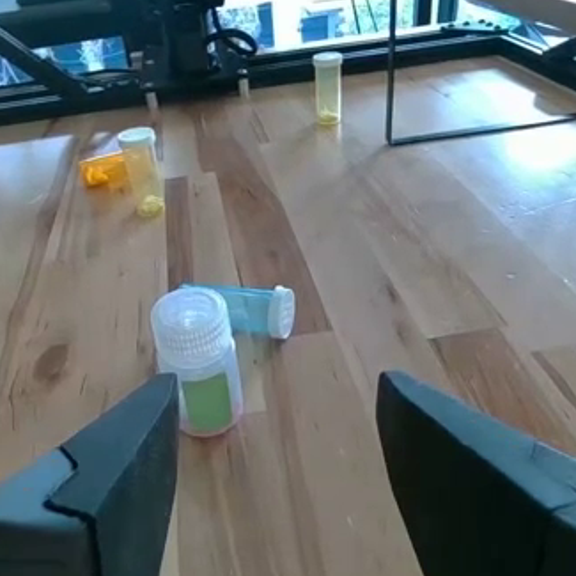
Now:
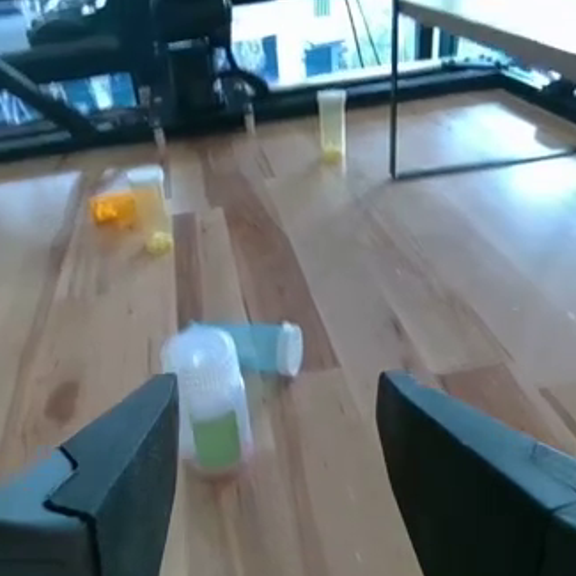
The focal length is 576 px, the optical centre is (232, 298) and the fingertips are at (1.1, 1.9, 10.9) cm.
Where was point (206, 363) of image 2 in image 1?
[197, 327]
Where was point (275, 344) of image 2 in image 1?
[267, 308]
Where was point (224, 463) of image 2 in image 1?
[215, 426]
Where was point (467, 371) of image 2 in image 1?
[460, 334]
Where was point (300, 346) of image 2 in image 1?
[292, 309]
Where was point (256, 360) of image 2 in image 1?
[247, 322]
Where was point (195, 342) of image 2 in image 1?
[186, 306]
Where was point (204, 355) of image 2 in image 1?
[196, 318]
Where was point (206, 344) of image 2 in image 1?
[197, 308]
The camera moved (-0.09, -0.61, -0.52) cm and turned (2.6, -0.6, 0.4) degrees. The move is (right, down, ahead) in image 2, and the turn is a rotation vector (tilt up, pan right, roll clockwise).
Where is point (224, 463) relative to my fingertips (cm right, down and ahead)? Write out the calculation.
Same point in image 1: (215, 426)
Lens distortion: small
Without the rotation = (215, 426) rotated by (-2.6, 0.6, -0.4) degrees = (222, 454)
Parallax in y = 454 - 463 = -9 px, too small to triangulate
Estimated depth ≈ 25.5 cm
Right of the camera = (x - centre x) × depth / focal length = (224 - 232) × 25.5 / 576 = -0.4 cm
Down from the camera = (y - centre y) × depth / focal length = (463 - 298) × 25.5 / 576 = 7.3 cm
From the fingertips = (right, down, depth) - fingertips = (-0.4, 7.3, 25.5) - (1.1, 1.9, 10.9) = (-1.5, 5.4, 14.6) cm
Between the fingers? no
